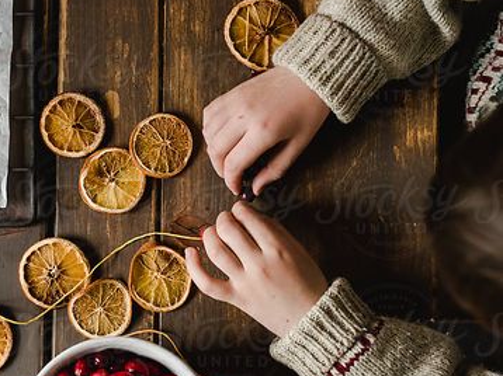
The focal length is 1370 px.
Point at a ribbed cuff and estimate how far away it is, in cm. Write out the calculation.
Pixel: (332, 63)
Opposite edges: (295, 31), (368, 98)
Span in pixels = sqrt((368 - 295)^2 + (98 - 31)^2) = 99 px
Physical span: about 7.3 cm
Depth = focal length * physical span / span in pixels = 1370 * 7.3 / 99 = 101.0 cm
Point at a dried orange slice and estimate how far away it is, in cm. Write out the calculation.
Pixel: (259, 30)
Opposite edges: (238, 61), (278, 0)
Span in pixels = sqrt((278 - 238)^2 + (61 - 0)^2) = 73 px
Physical span: about 5.6 cm
Depth = focal length * physical span / span in pixels = 1370 * 5.6 / 73 = 105.1 cm
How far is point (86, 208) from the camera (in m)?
1.069
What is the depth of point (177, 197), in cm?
106.5
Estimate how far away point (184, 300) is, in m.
1.060
